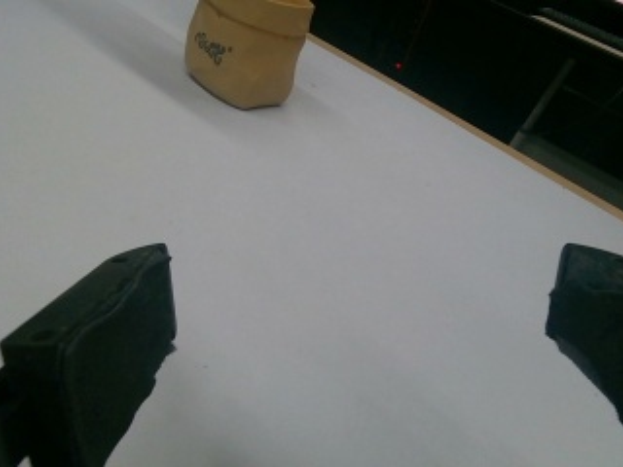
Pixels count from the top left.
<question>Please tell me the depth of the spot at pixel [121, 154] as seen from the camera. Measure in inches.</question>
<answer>9.0</answer>
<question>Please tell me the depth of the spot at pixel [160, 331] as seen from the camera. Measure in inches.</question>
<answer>3.3</answer>
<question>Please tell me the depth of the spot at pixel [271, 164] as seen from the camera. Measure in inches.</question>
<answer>10.5</answer>
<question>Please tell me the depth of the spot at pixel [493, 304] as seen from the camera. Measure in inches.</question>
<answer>8.8</answer>
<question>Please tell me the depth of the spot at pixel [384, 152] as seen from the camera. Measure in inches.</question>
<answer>13.1</answer>
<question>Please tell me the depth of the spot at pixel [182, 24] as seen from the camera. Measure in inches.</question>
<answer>16.6</answer>
